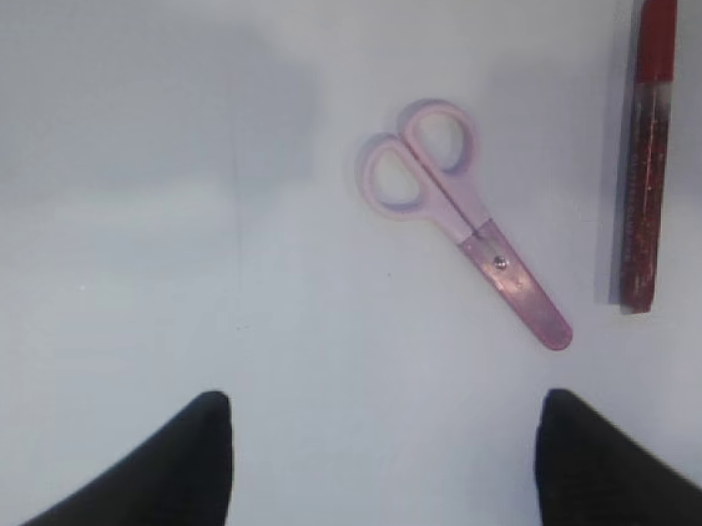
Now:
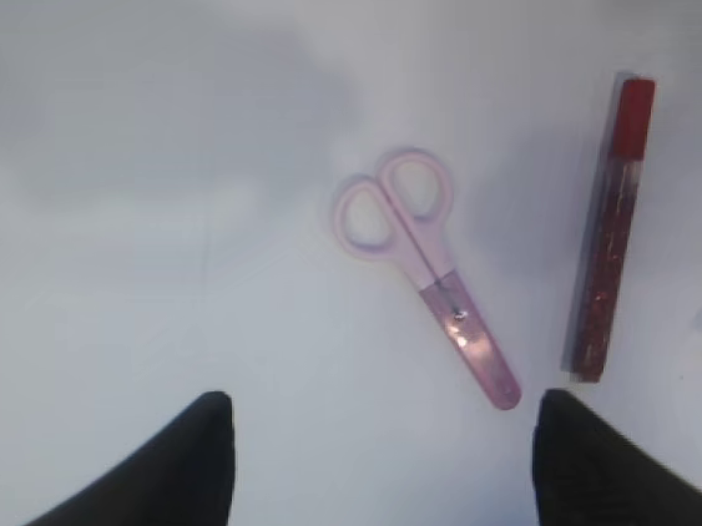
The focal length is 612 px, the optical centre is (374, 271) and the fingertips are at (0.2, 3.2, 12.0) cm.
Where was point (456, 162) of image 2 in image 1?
[480, 109]
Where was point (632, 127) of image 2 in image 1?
[657, 50]
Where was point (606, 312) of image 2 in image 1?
[650, 240]
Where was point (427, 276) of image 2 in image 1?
[464, 229]
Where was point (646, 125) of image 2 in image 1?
[672, 44]
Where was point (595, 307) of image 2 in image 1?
[638, 237]
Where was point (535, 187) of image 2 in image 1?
[563, 124]
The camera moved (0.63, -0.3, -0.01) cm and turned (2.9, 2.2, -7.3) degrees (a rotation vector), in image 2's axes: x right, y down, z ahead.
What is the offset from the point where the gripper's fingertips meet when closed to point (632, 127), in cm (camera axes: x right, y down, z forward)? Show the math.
Match in image 1: (657, 50)
Lens distortion: small, but the shift is too small to rely on once the turn is undone
Depth ~ 25.7 cm
Right of the camera = (x - centre x) * depth / focal length = (632 - 374) * 25.7 / 612 = 10.8 cm
Down from the camera = (y - centre y) * depth / focal length = (127 - 271) * 25.7 / 612 = -6.0 cm
Offset = (right, down, depth) - fingertips = (10.8, -6.0, 25.7) - (0.2, 3.2, 12.0) = (10.6, -9.2, 13.7) cm
Between the fingers? no
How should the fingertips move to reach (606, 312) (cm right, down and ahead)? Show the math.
Match in image 1: (650, 240)
Lens distortion: small, but the shift is too small to rely on once the turn is undone
Depth ~ 26.7 cm
Right of the camera = (x - centre x) * depth / focal length = (606 - 374) * 26.7 / 612 = 10.1 cm
Down from the camera = (y - centre y) * depth / focal length = (312 - 271) * 26.7 / 612 = 1.8 cm
Offset = (right, down, depth) - fingertips = (10.1, 1.8, 26.7) - (0.2, 3.2, 12.0) = (9.9, -1.4, 14.7) cm
Between the fingers? no
